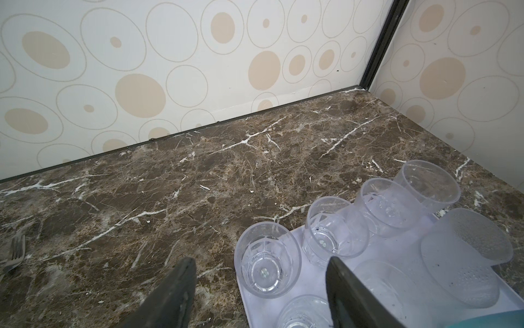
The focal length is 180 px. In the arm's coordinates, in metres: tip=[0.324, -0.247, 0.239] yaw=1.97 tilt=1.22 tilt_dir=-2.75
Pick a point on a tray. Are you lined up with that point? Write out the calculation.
Tray: pixel (262, 310)
Going straight down, the gripper lands at: (254, 320)
Error right in the picture ≈ 0.012 m
Error up in the picture ≈ 0.010 m
Picture right, in the arm's axes = (cos(yaw), sin(yaw)) = (cos(1.97), sin(1.97)) = (-0.389, 0.921)
Picture up, in the arm's axes = (-sin(yaw), cos(yaw)) = (-0.921, -0.389)
Move = error right * picture right + error up * picture up = 0.012 * (-0.389, 0.921) + 0.010 * (-0.921, -0.389) = (-0.014, 0.007) m
Target = tip + move = (0.324, -0.247) + (-0.014, 0.007) = (0.310, -0.240) m
Length of the move = sqrt((-0.014)^2 + 0.007^2) = 0.016 m
Lined up (within 0.02 m)? 0.016 < 0.02, so yes
